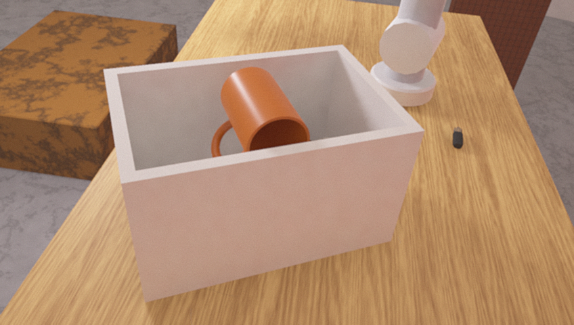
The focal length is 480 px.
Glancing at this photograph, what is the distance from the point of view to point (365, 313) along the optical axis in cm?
52.2

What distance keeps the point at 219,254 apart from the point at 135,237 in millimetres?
94

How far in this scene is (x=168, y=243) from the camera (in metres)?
0.47

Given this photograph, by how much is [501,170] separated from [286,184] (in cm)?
41.4

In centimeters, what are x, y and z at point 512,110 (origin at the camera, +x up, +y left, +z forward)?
(9.4, -40.6, 86.9)

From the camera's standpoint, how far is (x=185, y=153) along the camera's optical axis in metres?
0.65

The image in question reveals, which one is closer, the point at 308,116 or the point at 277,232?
the point at 277,232

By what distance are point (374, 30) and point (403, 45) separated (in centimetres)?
32.1

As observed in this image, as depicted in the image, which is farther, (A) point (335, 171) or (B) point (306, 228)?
(B) point (306, 228)

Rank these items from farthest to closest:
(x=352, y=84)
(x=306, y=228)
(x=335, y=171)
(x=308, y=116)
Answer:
(x=308, y=116) > (x=352, y=84) > (x=306, y=228) > (x=335, y=171)

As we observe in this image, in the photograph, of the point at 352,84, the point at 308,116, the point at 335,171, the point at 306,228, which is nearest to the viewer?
the point at 335,171

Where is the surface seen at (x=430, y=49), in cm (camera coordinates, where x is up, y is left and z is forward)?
(18.2, -23.0, 77.6)

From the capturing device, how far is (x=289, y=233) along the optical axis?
52.5cm

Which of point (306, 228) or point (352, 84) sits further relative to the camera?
point (352, 84)

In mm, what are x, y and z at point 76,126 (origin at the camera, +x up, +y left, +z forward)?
(109, 637, 1460)

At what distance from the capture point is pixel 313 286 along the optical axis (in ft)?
1.79

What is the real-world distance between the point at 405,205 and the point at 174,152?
0.32 metres

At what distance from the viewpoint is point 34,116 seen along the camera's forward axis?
147.8 centimetres

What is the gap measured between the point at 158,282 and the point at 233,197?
5.08 inches

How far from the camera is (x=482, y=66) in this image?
99.6cm

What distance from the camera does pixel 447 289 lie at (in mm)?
554

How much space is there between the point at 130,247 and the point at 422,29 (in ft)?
1.77

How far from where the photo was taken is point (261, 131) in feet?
1.83
